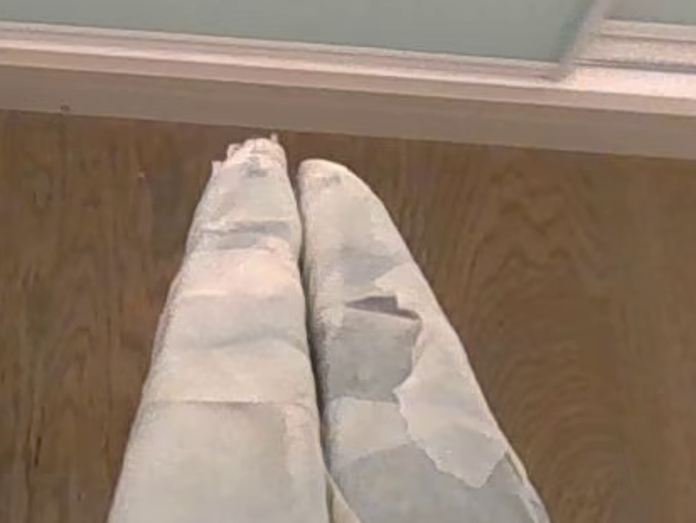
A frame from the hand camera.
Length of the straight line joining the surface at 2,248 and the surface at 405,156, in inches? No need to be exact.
Around 12 inches
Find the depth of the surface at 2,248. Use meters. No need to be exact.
Around 0.76 meters
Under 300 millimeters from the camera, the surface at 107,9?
Nope
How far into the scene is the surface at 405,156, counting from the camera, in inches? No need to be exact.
Around 34 inches
